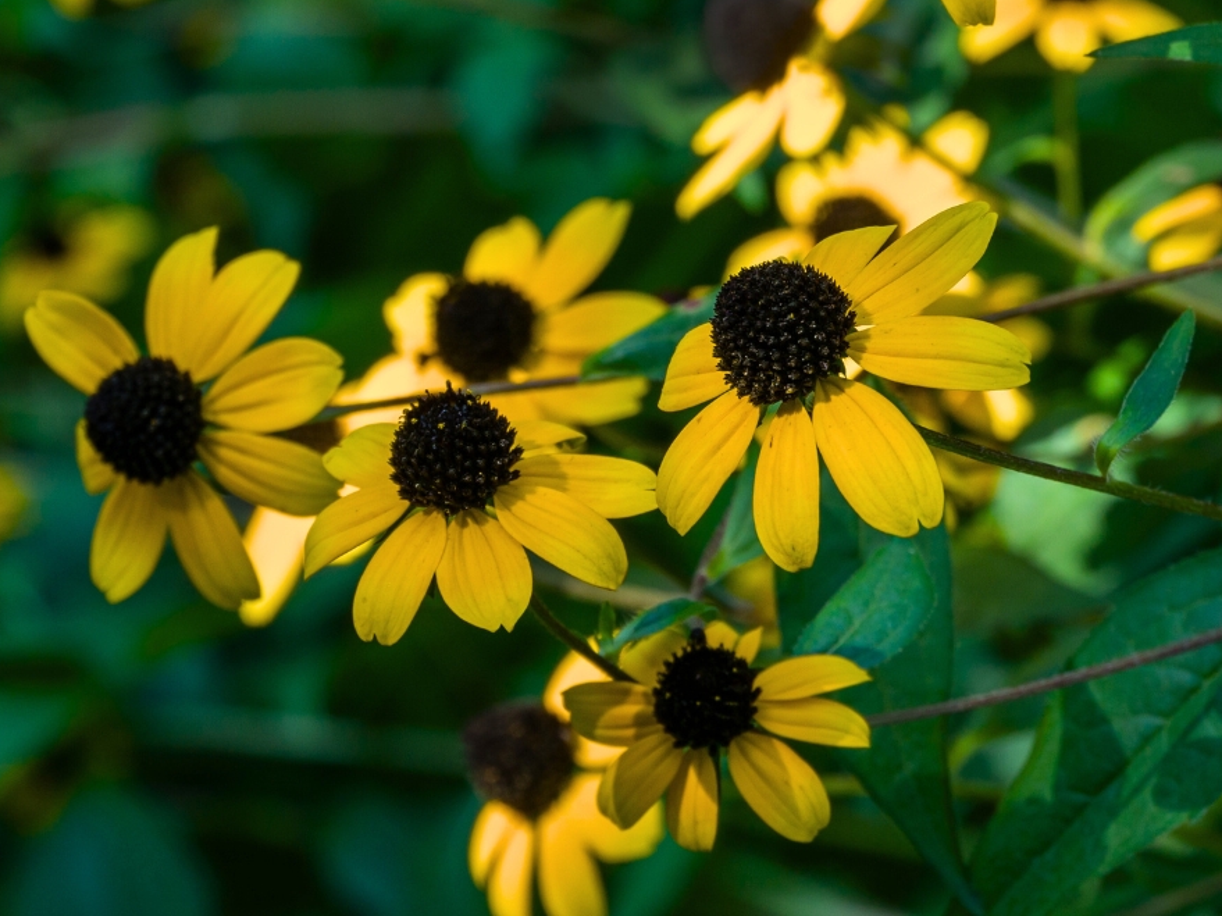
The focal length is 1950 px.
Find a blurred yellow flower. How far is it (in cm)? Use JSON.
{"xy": [784, 61], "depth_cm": 31.1}
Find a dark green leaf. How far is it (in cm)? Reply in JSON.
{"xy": [1151, 726], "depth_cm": 22.4}
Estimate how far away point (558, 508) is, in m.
0.229
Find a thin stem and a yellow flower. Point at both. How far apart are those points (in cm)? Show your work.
Thin stem: at (1142, 656), depth ≈ 21.9 cm
Yellow flower: at (192, 416), depth ≈ 26.5 cm
Offset in the image plane ≈ 11.7 cm
Depth offset = 26.5 − 21.9 = 4.6 cm
Straight-line distance = √(offset in the image plane² + depth offset²) = √(11.7² + 4.6²) = 12.6 cm
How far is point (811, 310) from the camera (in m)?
0.224
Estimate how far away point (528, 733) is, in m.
0.286
